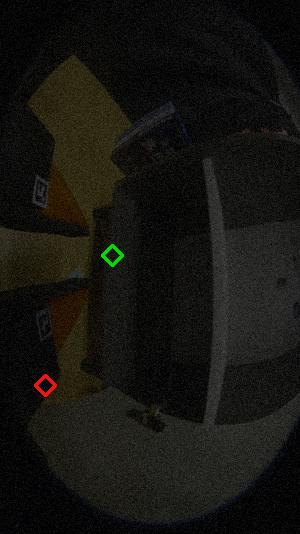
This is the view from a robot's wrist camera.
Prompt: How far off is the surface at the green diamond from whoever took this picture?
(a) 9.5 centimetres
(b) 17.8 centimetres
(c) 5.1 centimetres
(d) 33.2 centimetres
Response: d

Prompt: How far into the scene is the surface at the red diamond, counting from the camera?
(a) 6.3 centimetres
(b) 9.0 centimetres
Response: a

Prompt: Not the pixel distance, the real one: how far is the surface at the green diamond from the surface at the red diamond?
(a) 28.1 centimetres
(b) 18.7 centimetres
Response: a

